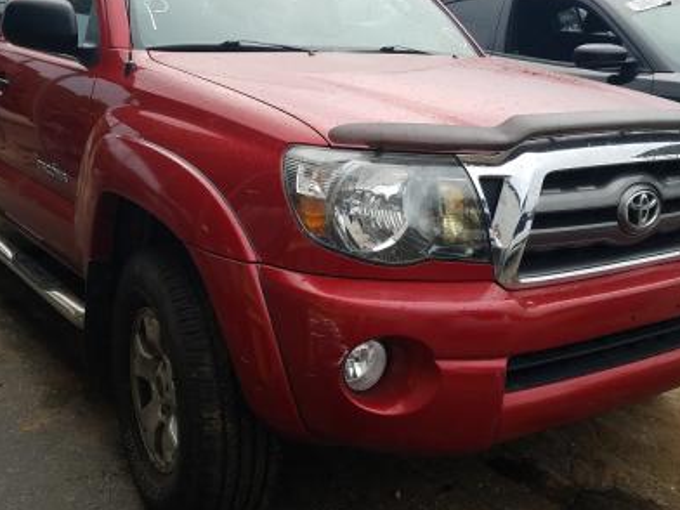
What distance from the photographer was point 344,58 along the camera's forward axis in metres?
2.99

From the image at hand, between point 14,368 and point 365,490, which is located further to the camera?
point 14,368

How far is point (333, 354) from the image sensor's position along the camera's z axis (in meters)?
1.97

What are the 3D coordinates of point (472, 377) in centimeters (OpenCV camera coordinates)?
(30, 27, 202)

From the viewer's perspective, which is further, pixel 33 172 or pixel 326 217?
pixel 33 172

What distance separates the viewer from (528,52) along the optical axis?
5.53 m

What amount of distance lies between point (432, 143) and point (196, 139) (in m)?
0.65

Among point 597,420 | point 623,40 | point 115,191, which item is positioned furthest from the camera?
point 623,40

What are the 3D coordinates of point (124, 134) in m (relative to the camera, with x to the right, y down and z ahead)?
(-0.63, -0.35, 2.57)

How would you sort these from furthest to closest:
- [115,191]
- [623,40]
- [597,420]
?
[623,40] → [597,420] → [115,191]

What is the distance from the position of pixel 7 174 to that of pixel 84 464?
1.32 metres

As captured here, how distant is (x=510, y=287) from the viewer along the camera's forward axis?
2076 mm

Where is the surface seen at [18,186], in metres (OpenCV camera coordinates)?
(-1.29, -0.27, 3.55)

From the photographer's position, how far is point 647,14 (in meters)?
4.99

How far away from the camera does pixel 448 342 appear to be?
200 centimetres

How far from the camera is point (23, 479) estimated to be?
2.90 metres

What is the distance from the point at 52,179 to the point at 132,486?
43.9 inches

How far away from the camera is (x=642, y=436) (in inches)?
125

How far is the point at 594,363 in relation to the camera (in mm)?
2262

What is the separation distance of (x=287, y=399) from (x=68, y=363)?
207 cm

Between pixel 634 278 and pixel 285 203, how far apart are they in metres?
0.91

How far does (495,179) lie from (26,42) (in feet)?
5.53

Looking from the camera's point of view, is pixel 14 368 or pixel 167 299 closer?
pixel 167 299
